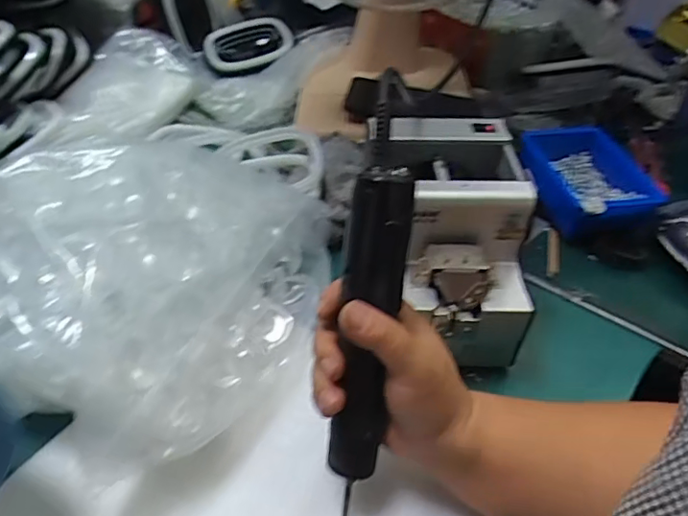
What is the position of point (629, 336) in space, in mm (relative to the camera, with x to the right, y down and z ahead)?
(267, 73, 532)

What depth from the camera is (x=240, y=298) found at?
18.59 inches

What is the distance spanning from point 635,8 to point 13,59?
3.211ft

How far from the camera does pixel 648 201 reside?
1.948 feet

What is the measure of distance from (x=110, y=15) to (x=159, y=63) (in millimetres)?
125

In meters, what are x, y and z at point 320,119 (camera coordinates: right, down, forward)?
(-0.034, -0.195, 0.772)

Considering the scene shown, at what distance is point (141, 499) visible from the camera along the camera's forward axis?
381mm

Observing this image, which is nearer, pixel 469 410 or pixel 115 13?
pixel 469 410

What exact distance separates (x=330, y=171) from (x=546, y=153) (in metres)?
0.288

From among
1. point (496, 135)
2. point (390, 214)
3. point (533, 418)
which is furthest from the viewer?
point (496, 135)

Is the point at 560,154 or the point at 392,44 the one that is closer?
the point at 560,154

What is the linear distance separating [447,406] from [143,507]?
0.736 feet

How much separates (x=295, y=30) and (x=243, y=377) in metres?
0.659

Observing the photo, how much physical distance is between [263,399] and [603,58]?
81.4 centimetres

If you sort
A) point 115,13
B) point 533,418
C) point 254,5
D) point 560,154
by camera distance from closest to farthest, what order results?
1. point 533,418
2. point 560,154
3. point 115,13
4. point 254,5

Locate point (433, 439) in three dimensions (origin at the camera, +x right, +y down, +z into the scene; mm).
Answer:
(54, 111, 339)

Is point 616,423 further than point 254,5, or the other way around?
point 254,5

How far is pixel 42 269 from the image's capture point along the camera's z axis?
0.372 meters

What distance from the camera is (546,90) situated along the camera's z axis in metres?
0.787

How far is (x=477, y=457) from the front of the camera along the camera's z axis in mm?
344

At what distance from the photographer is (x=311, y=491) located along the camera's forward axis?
400mm

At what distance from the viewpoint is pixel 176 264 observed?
0.433 metres

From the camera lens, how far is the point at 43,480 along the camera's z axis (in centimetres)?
38.8
